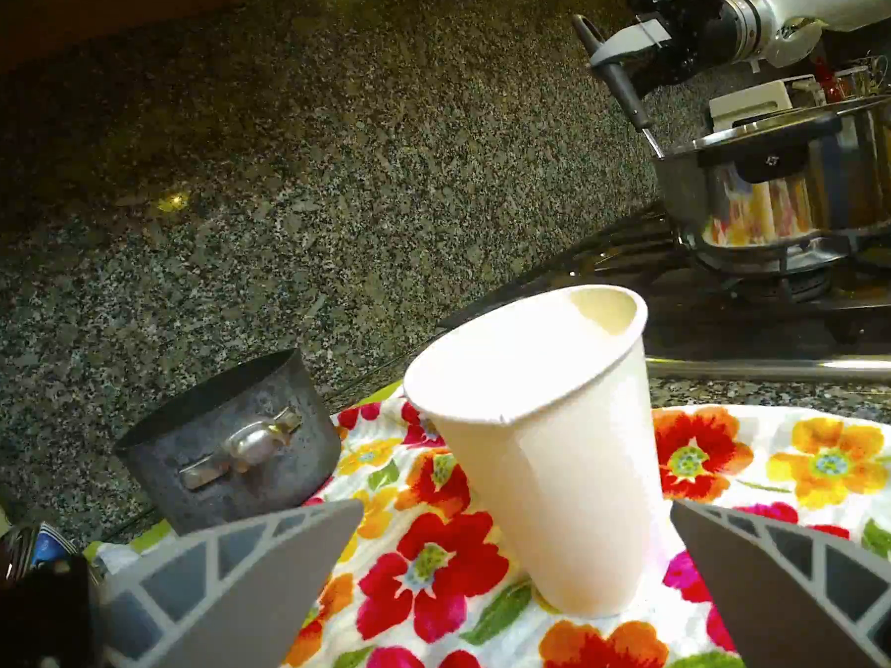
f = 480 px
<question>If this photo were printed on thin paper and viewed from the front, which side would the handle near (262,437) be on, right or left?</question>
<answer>left</answer>
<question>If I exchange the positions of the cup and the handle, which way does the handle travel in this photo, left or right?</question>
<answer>right</answer>
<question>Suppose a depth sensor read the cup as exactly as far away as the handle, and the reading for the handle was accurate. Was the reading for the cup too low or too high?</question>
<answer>too high</answer>
